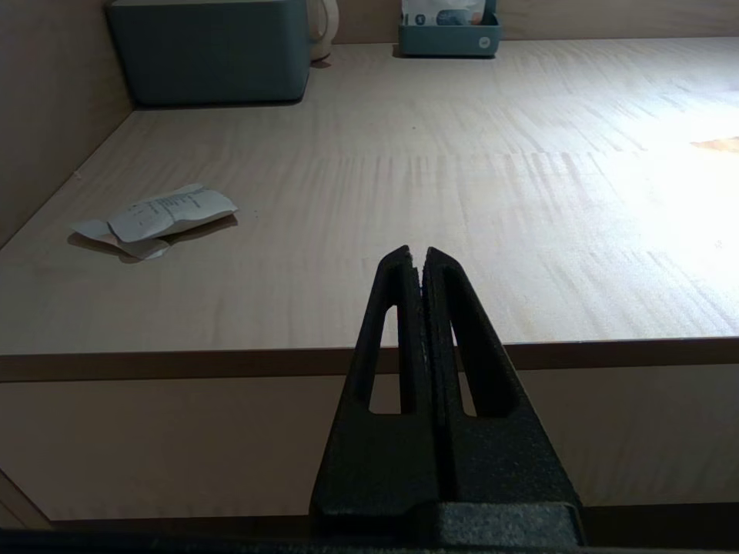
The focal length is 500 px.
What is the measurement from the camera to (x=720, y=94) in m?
0.464

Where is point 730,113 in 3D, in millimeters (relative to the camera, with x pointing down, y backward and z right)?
(-142, -430, 314)

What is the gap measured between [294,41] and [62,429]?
335mm

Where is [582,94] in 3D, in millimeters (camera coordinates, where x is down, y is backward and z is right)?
(-172, -467, 200)

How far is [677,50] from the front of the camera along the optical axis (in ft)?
1.862

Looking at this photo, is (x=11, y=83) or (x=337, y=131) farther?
(x=337, y=131)

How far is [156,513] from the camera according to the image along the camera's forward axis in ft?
1.036

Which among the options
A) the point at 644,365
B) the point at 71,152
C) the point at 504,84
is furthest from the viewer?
the point at 504,84

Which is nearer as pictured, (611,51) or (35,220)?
(35,220)

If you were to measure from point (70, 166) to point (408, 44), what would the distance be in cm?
36.3

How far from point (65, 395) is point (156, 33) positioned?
0.299 meters

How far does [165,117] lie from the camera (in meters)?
0.429

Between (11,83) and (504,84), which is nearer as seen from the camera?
(11,83)

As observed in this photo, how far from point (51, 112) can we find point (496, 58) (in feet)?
1.417

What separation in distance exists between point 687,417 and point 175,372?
0.269m

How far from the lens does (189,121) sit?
42.1 centimetres

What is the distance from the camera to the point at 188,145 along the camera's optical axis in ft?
1.269

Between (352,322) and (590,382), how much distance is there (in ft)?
0.403

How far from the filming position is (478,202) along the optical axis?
12.77 inches

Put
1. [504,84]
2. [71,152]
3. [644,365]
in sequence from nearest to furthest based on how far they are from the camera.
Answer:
[644,365]
[71,152]
[504,84]

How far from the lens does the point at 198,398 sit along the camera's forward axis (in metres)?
0.248

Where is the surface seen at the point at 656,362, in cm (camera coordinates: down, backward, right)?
(4.2, -24.0, 14.0)

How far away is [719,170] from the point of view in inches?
13.94
